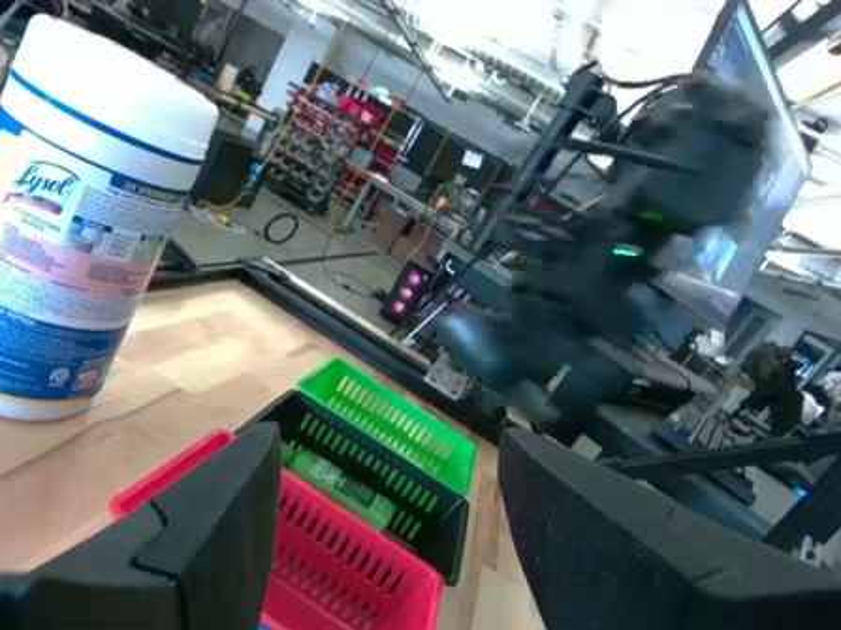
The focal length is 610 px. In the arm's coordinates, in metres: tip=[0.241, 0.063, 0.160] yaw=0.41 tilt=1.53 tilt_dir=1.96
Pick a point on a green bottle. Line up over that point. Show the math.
Green bottle: pixel (358, 491)
Spot straight below the gripper: below the image
Offset right in the image: about 0.093 m
Offset up in the image: about 0.252 m
Image right, in the arm's axes = (cos(yaw), sin(yaw)) = (cos(0.41), sin(0.41)) = (0.917, 0.399)
Image up, in the arm's axes = (-sin(yaw), cos(yaw)) = (-0.399, 0.917)
Move = offset right * image right + offset up * image up = 0.093 * (0.917, 0.399) + 0.252 * (-0.399, 0.917) = (-0.015, 0.268) m
New position = tip + move = (0.241, 0.063) + (-0.015, 0.268) = (0.226, 0.331) m
Length of the move = sqrt((-0.015)^2 + 0.268^2) = 0.268 m
Lined up already (within 0.02 m)? 0.268 >= 0.02, so no
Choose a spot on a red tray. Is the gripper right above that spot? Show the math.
Red tray: pixel (354, 589)
Spot straight below the gripper: below the image
Offset right in the image: about 0.086 m
Offset up in the image: about 0.155 m
Image right, in the arm's axes = (cos(yaw), sin(yaw)) = (cos(0.41), sin(0.41)) = (0.917, 0.399)
Image up, in the arm's axes = (-sin(yaw), cos(yaw)) = (-0.399, 0.917)
Move = offset right * image right + offset up * image up = 0.086 * (0.917, 0.399) + 0.155 * (-0.399, 0.917) = (0.017, 0.176) m
New position = tip + move = (0.241, 0.063) + (0.017, 0.176) = (0.258, 0.239) m
Length of the move = sqrt(0.017^2 + 0.176^2) = 0.177 m
Lined up (within 0.02 m)? 0.177 >= 0.02, so no
